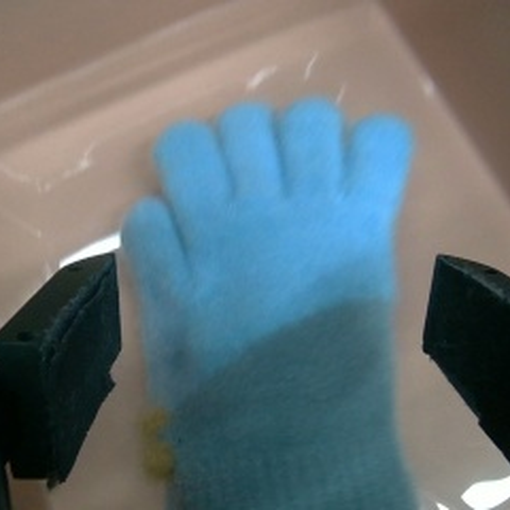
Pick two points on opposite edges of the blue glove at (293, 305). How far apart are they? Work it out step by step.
Physical size ≈ 7.7 cm
Opposite edges: (142, 307), (394, 304)
Size in the image = √((394 − 142)² + (307 − 304)²) = 252 px
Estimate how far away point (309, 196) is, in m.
0.15
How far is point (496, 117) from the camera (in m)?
0.15
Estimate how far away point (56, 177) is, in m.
0.17
